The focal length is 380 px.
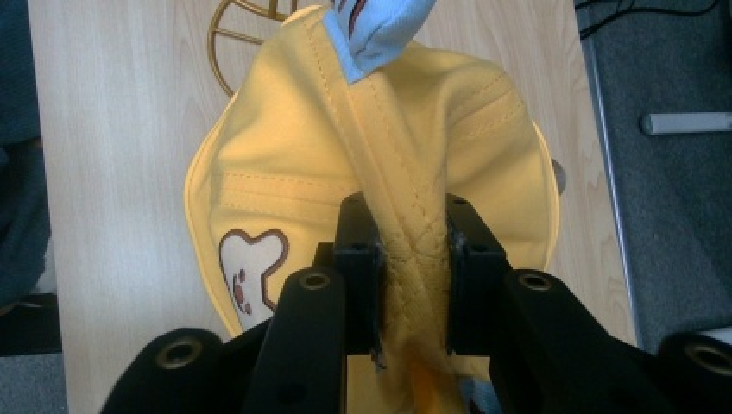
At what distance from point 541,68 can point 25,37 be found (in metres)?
0.550

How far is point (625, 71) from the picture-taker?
1.287 meters

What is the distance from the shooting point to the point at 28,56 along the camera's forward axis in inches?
13.73

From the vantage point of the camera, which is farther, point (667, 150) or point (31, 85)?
point (667, 150)

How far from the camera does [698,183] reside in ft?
4.344

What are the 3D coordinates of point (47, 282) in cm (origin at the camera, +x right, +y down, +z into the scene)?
(-32.8, 7.7, 38.4)

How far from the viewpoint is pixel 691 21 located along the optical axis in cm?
138.1

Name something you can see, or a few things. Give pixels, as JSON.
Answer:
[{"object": "small hat", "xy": [285, 163]}]

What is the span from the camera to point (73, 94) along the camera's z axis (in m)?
0.338

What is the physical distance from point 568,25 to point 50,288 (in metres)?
0.681

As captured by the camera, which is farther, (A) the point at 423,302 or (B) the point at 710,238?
(B) the point at 710,238

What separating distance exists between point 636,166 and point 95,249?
1.501 meters

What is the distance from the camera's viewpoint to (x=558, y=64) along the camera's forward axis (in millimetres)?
471

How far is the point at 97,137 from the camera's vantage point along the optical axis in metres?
0.340

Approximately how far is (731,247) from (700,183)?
0.257 metres

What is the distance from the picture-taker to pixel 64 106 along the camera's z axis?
336 millimetres

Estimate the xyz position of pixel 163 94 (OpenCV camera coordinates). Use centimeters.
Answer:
(-19.2, -10.9, 35.6)
